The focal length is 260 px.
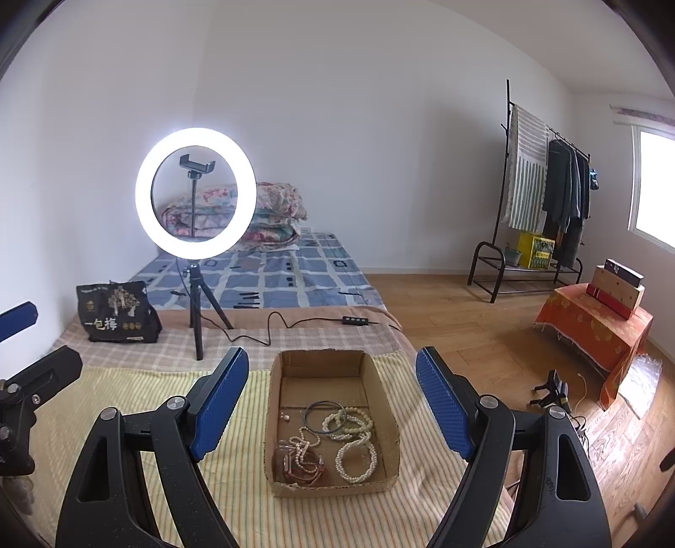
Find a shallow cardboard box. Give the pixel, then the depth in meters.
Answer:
[392,426], 0.320 meters

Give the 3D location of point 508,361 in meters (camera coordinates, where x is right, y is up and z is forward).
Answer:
(0.851, -0.389, 1.004)

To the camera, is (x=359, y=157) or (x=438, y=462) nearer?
(x=438, y=462)

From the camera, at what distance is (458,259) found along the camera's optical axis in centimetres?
202.2

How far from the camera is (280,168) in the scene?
5.127 feet

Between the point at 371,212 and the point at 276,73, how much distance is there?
119.9 cm

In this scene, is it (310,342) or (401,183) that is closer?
(310,342)

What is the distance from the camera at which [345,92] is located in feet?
4.62

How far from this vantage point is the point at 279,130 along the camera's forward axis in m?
1.46

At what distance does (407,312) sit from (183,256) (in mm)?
1236

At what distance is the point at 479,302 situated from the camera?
1.58 meters

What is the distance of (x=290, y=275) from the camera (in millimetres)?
1007

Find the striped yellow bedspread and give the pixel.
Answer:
[248, 497]

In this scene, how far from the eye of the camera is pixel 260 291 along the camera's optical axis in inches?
33.57

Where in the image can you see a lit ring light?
[195, 192]

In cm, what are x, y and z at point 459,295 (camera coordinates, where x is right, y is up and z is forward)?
(89.6, -10.6, 168.0)

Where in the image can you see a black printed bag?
(116, 313)

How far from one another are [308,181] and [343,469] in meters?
1.63

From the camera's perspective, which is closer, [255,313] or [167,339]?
[167,339]

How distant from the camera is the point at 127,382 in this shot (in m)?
0.37

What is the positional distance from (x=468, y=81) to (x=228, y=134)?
1.89 meters
